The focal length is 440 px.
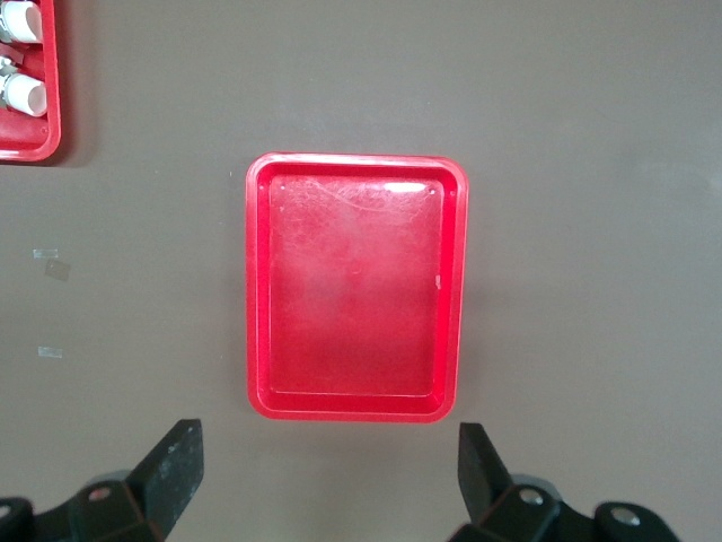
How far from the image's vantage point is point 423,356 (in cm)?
58.0

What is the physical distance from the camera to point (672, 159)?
0.546 meters

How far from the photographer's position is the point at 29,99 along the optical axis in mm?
494

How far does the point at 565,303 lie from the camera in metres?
0.572

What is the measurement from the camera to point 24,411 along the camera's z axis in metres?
0.590

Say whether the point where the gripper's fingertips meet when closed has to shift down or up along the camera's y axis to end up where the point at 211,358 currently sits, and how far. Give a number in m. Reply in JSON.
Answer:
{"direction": "down", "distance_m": 0.055}

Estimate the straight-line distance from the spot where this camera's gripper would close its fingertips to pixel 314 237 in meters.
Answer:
0.410

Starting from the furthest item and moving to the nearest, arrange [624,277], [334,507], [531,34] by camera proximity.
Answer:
[334,507]
[624,277]
[531,34]

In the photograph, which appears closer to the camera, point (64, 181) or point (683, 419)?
point (64, 181)

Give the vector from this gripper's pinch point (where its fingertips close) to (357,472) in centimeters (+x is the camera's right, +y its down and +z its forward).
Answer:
(0.1, 21.8, 44.1)

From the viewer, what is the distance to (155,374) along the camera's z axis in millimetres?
584

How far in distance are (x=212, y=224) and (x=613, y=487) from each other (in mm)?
657

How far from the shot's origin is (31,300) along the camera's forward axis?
0.569 m

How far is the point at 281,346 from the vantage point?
0.576m

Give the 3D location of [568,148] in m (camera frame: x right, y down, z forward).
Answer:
(0.256, -0.156, 0.543)

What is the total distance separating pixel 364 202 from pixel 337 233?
51 millimetres

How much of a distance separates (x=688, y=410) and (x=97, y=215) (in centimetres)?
83.0

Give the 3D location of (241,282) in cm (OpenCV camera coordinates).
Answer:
(-15.8, 1.3, 56.7)

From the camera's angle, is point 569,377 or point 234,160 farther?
point 569,377

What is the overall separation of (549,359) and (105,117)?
0.649 m

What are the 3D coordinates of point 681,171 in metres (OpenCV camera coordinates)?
(0.403, -0.129, 0.548)

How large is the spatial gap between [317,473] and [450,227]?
15.06 inches

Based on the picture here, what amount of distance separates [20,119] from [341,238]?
1.361ft

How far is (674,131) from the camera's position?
0.541 meters

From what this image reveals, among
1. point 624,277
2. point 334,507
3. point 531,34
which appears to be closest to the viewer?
point 531,34

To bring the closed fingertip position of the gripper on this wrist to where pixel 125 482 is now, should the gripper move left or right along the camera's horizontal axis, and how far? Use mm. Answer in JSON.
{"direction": "left", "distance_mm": 52}

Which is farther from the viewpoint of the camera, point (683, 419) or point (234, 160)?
point (683, 419)
